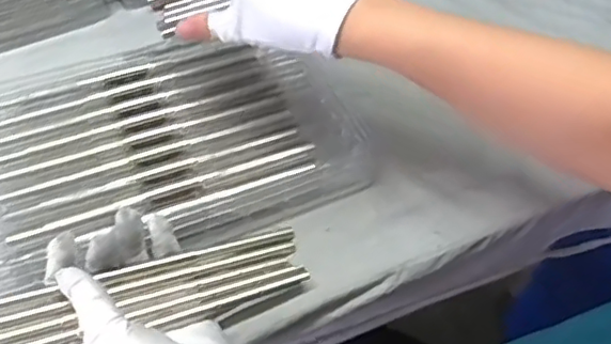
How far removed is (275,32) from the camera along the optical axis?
1.337 ft

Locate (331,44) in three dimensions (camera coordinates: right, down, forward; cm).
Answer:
(1.6, -7.9, 39.6)

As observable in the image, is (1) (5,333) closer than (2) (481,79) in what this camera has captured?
Yes

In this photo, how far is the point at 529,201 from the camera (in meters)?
0.471

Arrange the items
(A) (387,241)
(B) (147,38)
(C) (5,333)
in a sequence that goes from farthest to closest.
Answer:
(B) (147,38) → (A) (387,241) → (C) (5,333)

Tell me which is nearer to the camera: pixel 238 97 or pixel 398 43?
pixel 398 43

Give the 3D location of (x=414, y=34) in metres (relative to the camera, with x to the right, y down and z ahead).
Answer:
(0.068, -0.085, 0.400)

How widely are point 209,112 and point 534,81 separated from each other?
22.7 centimetres

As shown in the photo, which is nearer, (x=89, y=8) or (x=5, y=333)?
(x=5, y=333)

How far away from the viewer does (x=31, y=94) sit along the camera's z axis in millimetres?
481

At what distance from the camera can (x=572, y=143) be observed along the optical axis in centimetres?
39.3

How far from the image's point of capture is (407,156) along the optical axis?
490 mm

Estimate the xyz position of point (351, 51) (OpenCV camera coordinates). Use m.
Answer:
(0.029, -0.076, 0.408)

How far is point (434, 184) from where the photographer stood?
47.6 cm

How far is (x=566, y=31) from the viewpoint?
23.19 inches

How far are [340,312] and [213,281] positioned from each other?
0.287 ft

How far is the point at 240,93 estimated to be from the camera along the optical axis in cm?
49.1

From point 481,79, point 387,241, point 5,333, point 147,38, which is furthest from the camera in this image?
point 147,38

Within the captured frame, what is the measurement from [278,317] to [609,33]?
39.5 cm

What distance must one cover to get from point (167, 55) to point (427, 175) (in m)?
0.228

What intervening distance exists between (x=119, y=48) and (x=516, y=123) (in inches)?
12.80

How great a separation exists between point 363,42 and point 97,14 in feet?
0.941

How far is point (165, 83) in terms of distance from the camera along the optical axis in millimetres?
492
